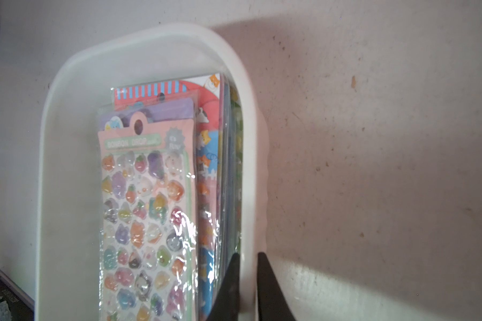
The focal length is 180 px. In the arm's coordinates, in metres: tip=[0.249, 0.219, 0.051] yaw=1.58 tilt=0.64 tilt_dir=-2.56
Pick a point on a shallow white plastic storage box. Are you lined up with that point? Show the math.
Shallow white plastic storage box: pixel (63, 240)
Going straight down, the gripper lands at: (271, 237)
Offset right in the image ≈ -0.161 m
Offset up in the image ≈ -0.009 m
Image right, in the arm's axes = (cos(yaw), sin(yaw)) = (cos(1.58), sin(1.58)) = (-0.009, 1.000)
Image up, in the arm's axes = (-sin(yaw), cos(yaw)) = (-1.000, -0.009)
Move = offset right × image right + offset up × image up = -0.161 × (-0.009, 1.000) + (-0.009) × (-1.000, -0.009) = (0.010, -0.161) m
Goal = tip + move = (0.249, 0.219) + (0.010, -0.161) = (0.259, 0.058) m
Length of the move = √(0.010² + (-0.161)²) = 0.161 m
Lined up (within 0.02 m)? 0.161 ≥ 0.02, so no
